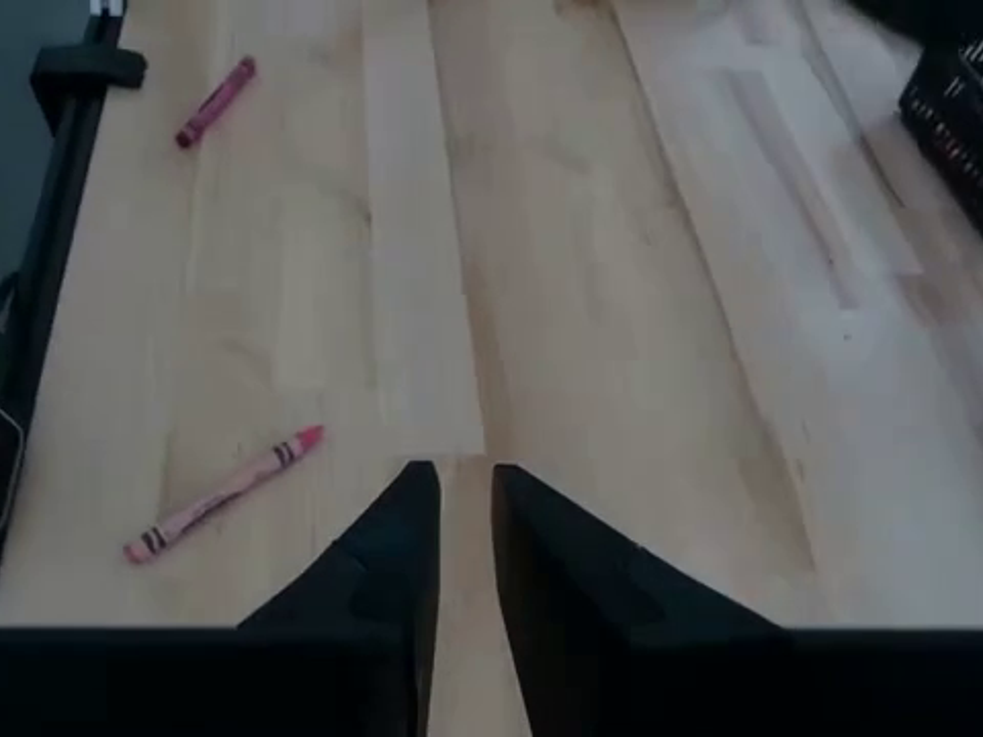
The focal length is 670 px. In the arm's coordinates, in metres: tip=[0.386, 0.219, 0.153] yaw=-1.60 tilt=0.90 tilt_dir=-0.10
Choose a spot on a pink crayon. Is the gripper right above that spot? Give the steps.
Pink crayon: pixel (289, 451)
Spot straight below the gripper: (394, 647)
Gap right in the picture ~ -0.046 m
Gap up in the picture ~ 0.077 m
Picture right, in the arm's axes = (cos(yaw), sin(yaw)) = (cos(-1.60), sin(-1.60)) = (-0.029, -1.000)
Picture up, in the arm's axes = (-sin(yaw), cos(yaw)) = (1.000, -0.029)
Move = gap right * picture right + gap up * picture up = -0.046 * (-0.029, -1.000) + 0.077 * (1.000, -0.029) = (0.078, 0.044) m
Goal = tip + move = (0.386, 0.219) + (0.078, 0.044) = (0.464, 0.263) m
Distance to move = sqrt(0.078**2 + 0.044**2) = 0.090 m
Lined up (within 0.02 m)? 0.090 >= 0.02, so no
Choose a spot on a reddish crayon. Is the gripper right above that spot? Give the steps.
Reddish crayon: pixel (222, 99)
Spot straight below the gripper: (394, 647)
Gap right in the picture ~ -0.106 m
Gap up in the picture ~ 0.293 m
Picture right, in the arm's axes = (cos(yaw), sin(yaw)) = (cos(-1.60), sin(-1.60)) = (-0.029, -1.000)
Picture up, in the arm's axes = (-sin(yaw), cos(yaw)) = (1.000, -0.029)
Move = gap right * picture right + gap up * picture up = -0.106 * (-0.029, -1.000) + 0.293 * (1.000, -0.029) = (0.296, 0.098) m
Goal = tip + move = (0.386, 0.219) + (0.296, 0.098) = (0.682, 0.317) m
Distance to move = sqrt(0.296**2 + 0.098**2) = 0.312 m
Lined up (within 0.02 m)? 0.312 >= 0.02, so no
